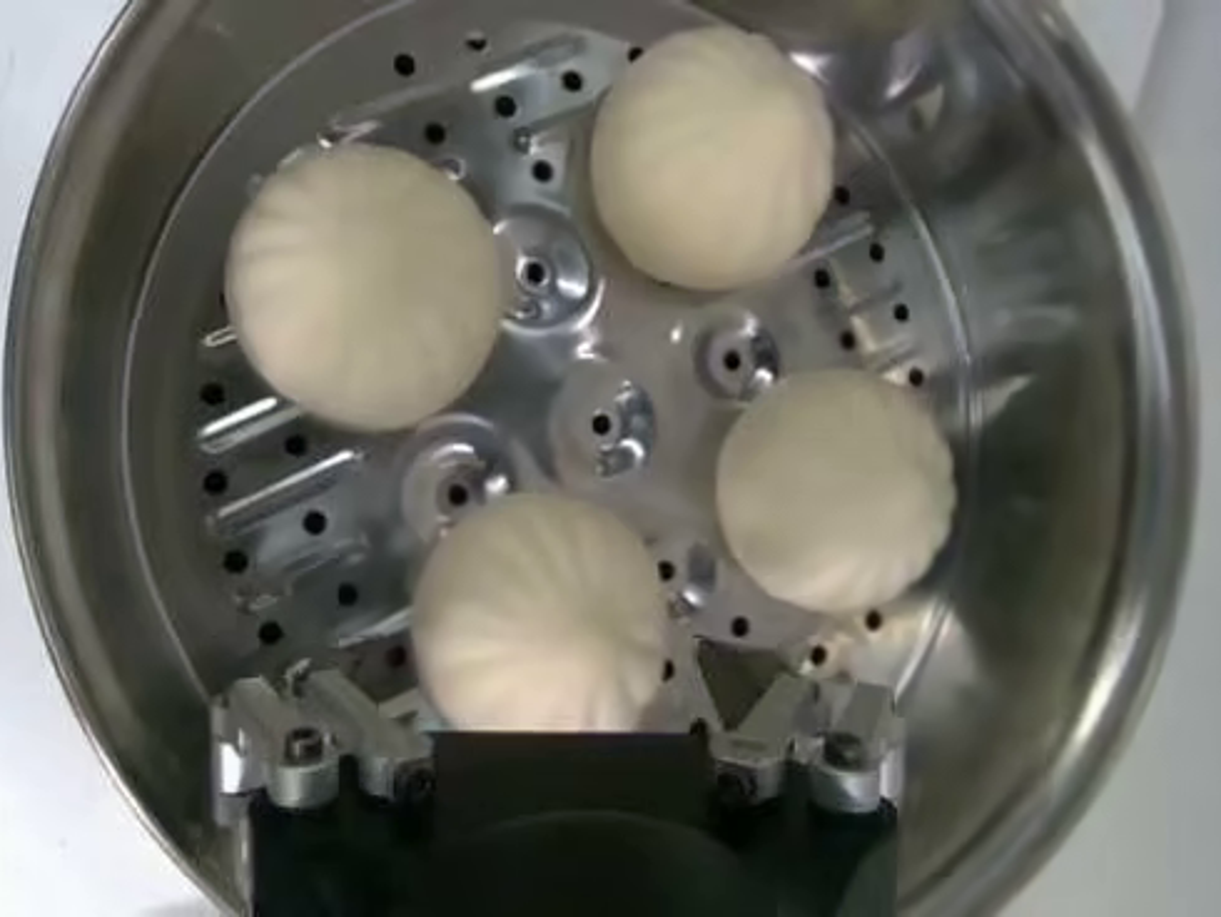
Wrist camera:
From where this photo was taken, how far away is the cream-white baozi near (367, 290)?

0.198 meters

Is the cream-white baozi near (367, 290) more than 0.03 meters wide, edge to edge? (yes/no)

yes

